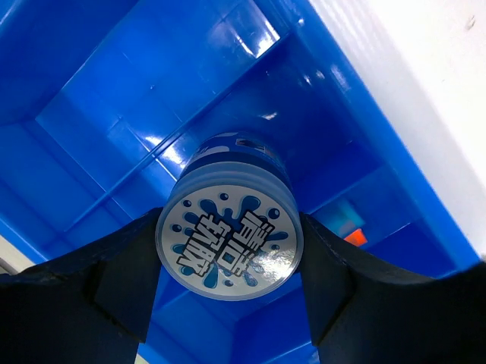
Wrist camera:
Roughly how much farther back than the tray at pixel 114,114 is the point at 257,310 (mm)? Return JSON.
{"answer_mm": 48}
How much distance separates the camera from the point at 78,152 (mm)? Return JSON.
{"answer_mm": 233}
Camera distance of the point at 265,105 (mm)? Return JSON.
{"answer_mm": 207}
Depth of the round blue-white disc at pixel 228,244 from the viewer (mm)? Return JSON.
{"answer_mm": 127}
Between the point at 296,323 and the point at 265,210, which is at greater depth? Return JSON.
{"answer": "point at 265,210"}
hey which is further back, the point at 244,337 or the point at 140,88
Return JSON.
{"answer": "point at 244,337"}
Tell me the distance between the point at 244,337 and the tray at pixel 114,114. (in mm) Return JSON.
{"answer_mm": 209}
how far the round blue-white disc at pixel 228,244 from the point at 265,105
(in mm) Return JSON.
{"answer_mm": 116}
